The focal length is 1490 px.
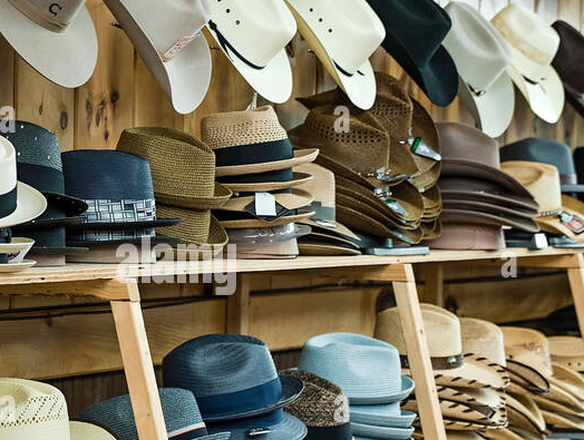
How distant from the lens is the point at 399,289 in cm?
348

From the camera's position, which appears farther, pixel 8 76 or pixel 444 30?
pixel 444 30

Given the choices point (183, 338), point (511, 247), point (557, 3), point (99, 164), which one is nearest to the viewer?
point (99, 164)

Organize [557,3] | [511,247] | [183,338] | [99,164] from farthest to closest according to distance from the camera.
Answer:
1. [557,3]
2. [511,247]
3. [183,338]
4. [99,164]

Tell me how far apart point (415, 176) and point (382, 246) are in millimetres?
216

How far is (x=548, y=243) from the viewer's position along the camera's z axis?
14.3 ft

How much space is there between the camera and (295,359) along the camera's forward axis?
3.84 meters

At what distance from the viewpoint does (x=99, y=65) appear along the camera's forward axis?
3131 millimetres

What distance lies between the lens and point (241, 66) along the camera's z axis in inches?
126

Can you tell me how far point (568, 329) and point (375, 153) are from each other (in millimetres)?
1543

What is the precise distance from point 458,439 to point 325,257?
812 millimetres

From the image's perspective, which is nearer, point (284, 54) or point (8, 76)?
point (8, 76)

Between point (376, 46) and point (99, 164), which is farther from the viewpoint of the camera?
point (376, 46)

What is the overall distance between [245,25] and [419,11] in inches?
32.0

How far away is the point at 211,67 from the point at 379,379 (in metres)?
0.82

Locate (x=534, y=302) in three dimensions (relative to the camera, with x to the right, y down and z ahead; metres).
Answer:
(0.80, 0.27, 5.00)

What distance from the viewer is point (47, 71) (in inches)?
109

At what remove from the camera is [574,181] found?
4.79m

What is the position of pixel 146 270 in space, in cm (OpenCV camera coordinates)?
(-26, 9, 268)

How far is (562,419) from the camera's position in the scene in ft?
14.0

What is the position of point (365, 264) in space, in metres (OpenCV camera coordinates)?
(0.16, 0.10, 3.35)

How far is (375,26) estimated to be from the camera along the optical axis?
362 centimetres

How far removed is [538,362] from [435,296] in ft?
1.13
